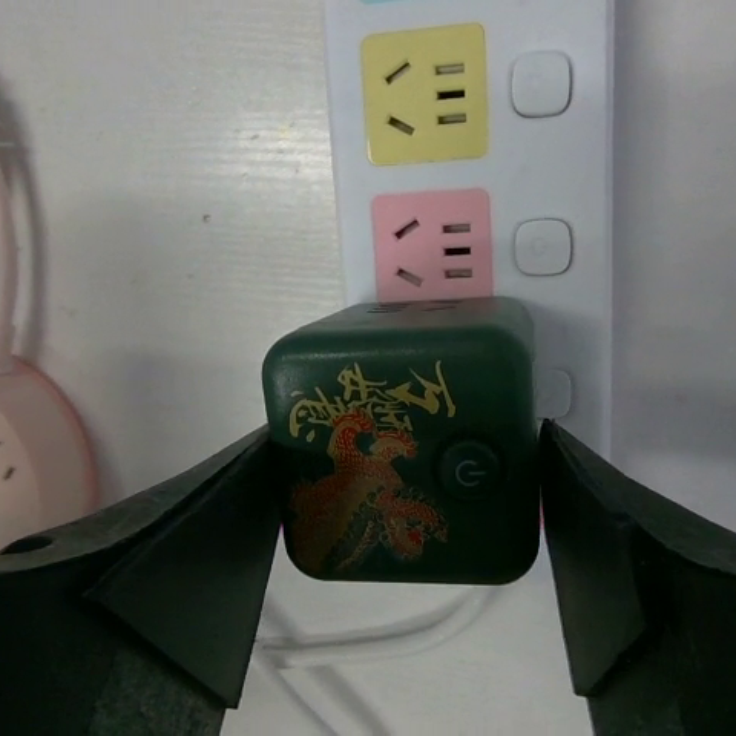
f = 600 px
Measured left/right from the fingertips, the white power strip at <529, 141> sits 1.2 inches right.
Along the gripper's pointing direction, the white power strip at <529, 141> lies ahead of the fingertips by 2.6 inches.
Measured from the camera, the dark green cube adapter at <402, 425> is 4.8 inches away.
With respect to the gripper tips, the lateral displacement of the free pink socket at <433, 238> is 0.2 inches right.
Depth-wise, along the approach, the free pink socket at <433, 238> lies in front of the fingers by 2.2 inches.
